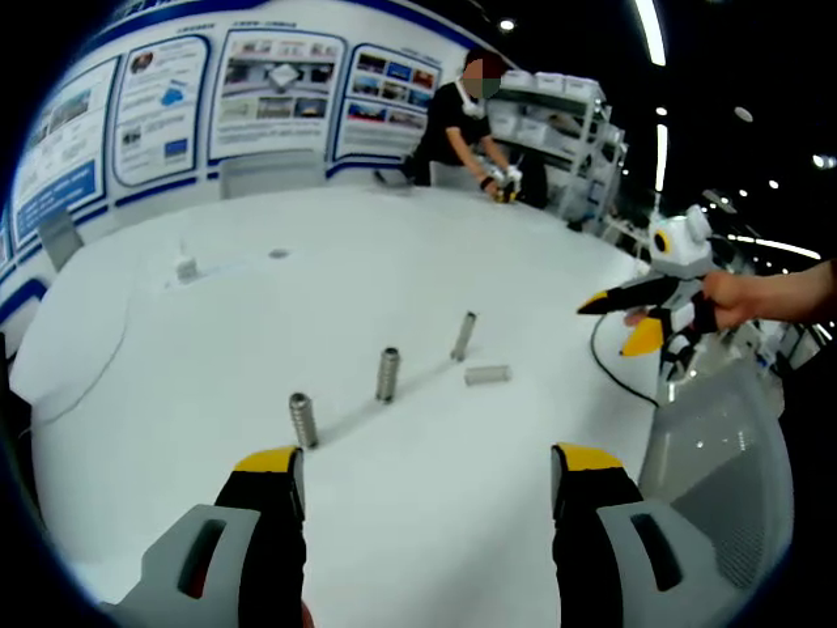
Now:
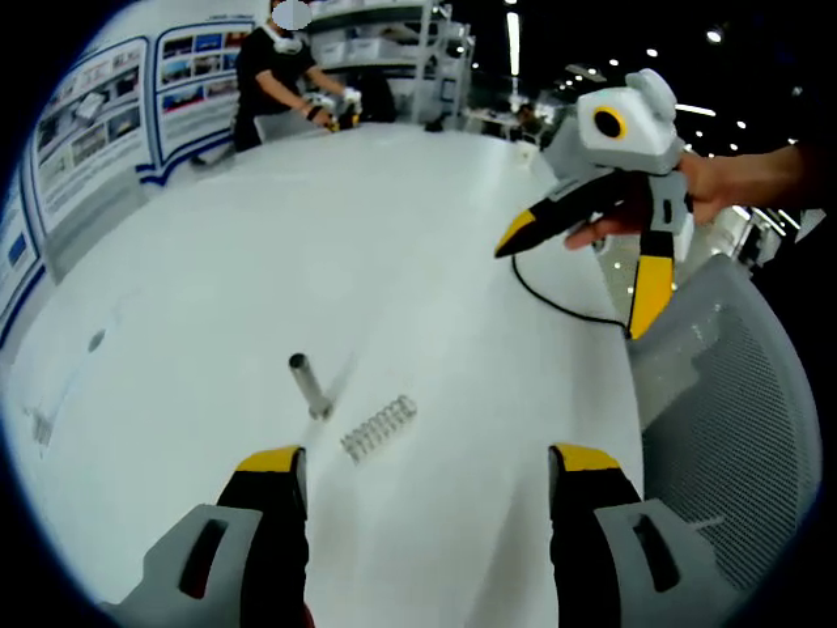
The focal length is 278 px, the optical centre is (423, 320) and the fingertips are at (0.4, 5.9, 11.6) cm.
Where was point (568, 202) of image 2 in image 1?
[631, 291]
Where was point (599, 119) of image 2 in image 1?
[656, 239]
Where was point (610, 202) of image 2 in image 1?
[659, 298]
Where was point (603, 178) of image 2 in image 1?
[657, 280]
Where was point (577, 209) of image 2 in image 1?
[636, 298]
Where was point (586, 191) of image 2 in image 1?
[644, 287]
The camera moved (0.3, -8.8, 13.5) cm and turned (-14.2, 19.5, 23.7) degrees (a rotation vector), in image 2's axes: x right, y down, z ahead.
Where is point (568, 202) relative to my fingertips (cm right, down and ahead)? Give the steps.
Same point in image 1: (631, 291)
Lens distortion: too large to triangulate
Depth by eye ≈ 18.5 cm
Right of the camera ≈ 11.5 cm
Down from the camera ≈ -9.4 cm
Offset = (right, down, depth) − fingertips = (11.5, -9.4, 18.5) − (0.4, 5.9, 11.6) = (11.1, -15.3, 6.9) cm
Between the fingers? no
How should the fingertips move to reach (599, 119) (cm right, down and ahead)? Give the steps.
Same point in image 1: (656, 239)
Lens distortion: too large to triangulate
Depth by eye ≈ 12.5 cm
Right of the camera ≈ 12.2 cm
Down from the camera ≈ -13.9 cm
Offset = (right, down, depth) − fingertips = (12.2, -13.9, 12.5) − (0.4, 5.9, 11.6) = (11.8, -19.8, 0.9) cm
Between the fingers? no
